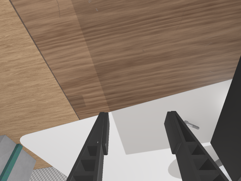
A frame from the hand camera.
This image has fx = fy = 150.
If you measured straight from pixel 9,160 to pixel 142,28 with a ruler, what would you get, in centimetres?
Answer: about 189 centimetres
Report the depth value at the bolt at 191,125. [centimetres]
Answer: about 15 centimetres
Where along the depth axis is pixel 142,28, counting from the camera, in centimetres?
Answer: about 9 centimetres
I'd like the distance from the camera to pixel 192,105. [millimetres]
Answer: about 135 millimetres
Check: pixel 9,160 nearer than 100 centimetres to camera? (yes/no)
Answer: no
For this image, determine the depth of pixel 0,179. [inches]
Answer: about 52 inches
